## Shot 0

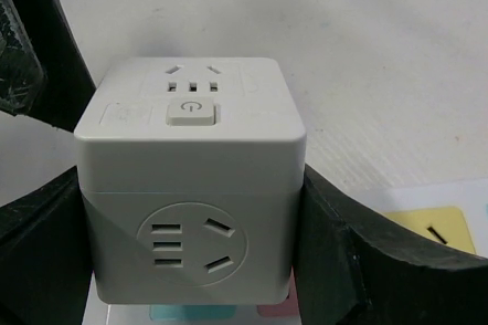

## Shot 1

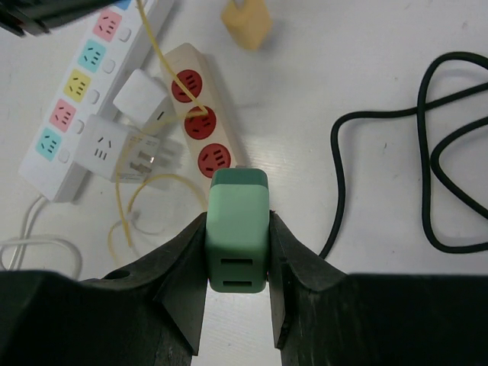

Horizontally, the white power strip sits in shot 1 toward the left.
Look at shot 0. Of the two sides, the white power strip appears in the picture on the right.
